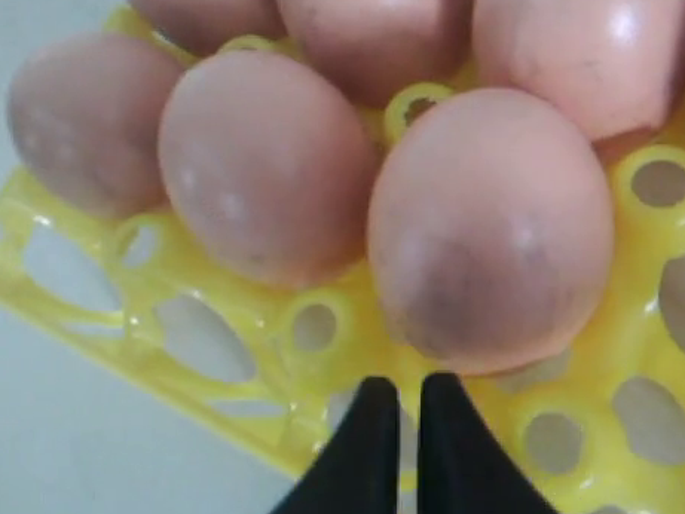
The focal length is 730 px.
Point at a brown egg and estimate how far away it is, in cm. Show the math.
Pixel: (88, 98)
Edges: (78, 207), (102, 33)
Size in the image = √((102 − 78)² + (207 − 33)²) = 176 px
Physical size ≈ 4.1 cm
Depth = focal length × physical size ÷ size in the image = 730 × 4.1 ÷ 176 = 17.0 cm
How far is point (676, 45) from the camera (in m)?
0.131
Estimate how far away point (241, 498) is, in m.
0.182
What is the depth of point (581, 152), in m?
0.126
